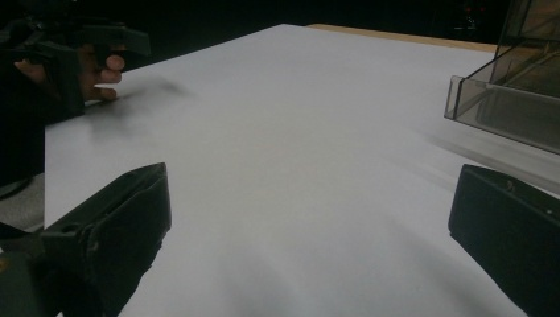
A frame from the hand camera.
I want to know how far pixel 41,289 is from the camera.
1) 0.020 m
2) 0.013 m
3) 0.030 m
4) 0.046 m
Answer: 4) 0.046 m
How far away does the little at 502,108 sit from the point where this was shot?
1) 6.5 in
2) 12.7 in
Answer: 1) 6.5 in
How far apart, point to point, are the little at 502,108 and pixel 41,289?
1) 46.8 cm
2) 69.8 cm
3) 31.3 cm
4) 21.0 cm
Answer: 4) 21.0 cm
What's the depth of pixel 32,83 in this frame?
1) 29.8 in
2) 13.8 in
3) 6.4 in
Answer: 2) 13.8 in
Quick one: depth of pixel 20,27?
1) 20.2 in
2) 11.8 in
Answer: 2) 11.8 in
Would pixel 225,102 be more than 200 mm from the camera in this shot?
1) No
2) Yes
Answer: 2) Yes
